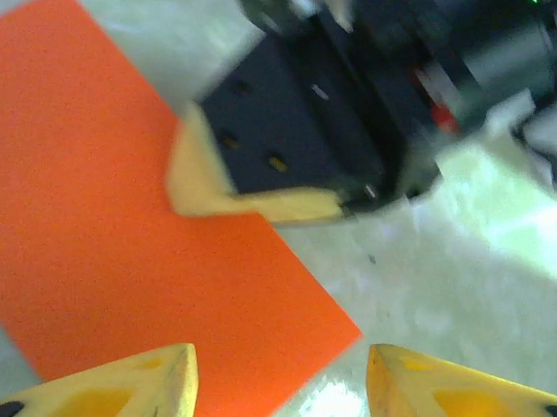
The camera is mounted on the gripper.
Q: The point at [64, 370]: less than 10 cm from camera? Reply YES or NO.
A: NO.
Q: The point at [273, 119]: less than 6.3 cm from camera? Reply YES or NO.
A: NO.
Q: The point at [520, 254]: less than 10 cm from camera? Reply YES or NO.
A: NO.
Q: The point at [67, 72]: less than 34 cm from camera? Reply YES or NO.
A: YES.
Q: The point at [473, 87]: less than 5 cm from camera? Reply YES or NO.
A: NO.
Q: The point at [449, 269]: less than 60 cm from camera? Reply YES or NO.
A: YES.
